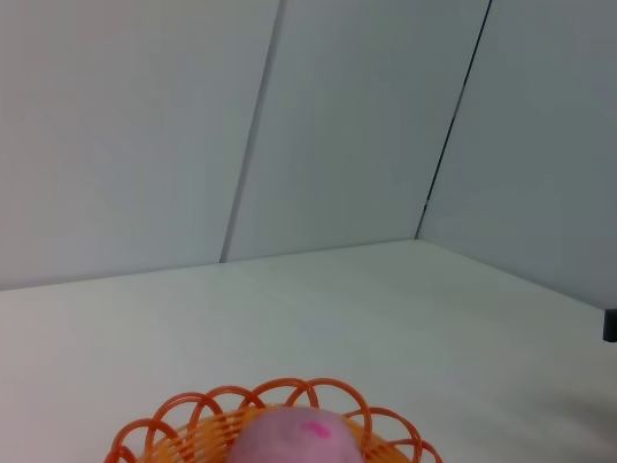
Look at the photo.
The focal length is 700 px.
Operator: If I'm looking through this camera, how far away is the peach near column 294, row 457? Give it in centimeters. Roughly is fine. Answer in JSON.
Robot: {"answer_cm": 29}
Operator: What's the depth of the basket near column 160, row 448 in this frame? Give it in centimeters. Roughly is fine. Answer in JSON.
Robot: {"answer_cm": 31}
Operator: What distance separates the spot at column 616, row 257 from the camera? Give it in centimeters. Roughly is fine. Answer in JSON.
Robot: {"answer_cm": 85}
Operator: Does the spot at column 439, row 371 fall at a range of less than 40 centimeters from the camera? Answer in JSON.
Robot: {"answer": false}
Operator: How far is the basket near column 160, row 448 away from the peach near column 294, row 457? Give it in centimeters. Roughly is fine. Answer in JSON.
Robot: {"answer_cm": 7}
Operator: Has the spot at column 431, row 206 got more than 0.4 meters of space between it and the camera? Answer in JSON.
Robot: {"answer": true}
